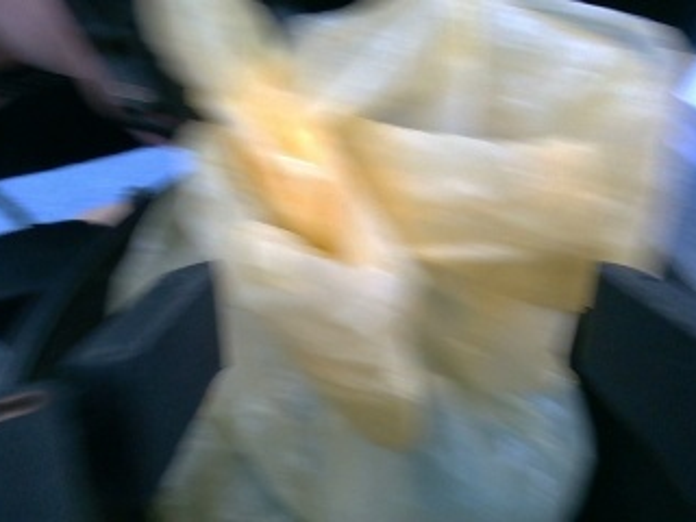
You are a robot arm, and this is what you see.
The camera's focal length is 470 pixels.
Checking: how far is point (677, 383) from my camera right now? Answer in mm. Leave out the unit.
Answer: 66
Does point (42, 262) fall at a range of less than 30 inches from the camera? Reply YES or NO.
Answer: YES
